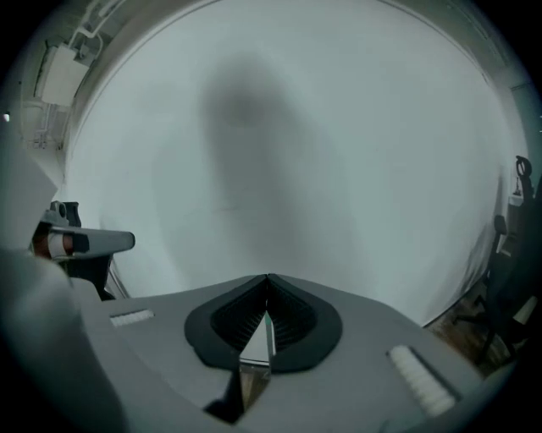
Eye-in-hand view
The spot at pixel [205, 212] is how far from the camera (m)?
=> approx. 0.327 m
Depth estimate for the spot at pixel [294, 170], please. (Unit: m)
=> approx. 0.276 m
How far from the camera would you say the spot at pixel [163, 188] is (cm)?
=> approx. 32.9 cm
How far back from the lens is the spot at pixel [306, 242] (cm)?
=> approx. 30.9 cm
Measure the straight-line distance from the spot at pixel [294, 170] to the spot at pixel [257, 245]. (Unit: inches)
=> approx. 8.2 in
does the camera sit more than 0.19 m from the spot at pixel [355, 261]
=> yep
